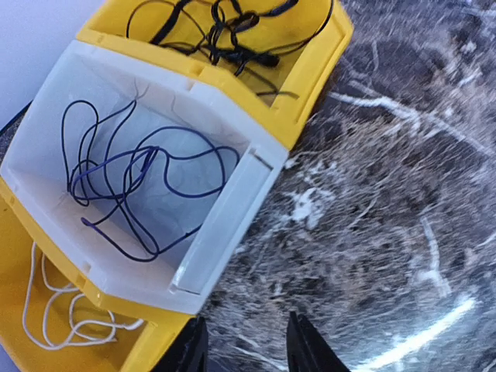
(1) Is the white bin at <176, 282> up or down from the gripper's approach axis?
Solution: Down.
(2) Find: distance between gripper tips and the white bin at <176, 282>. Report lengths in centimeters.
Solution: Around 6.5cm.
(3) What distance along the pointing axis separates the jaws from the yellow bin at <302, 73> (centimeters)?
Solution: Around 11.1cm.
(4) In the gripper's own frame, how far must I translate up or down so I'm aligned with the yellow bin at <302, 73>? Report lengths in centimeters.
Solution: Up by 9.0cm.
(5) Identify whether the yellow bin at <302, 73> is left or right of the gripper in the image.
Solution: Right.
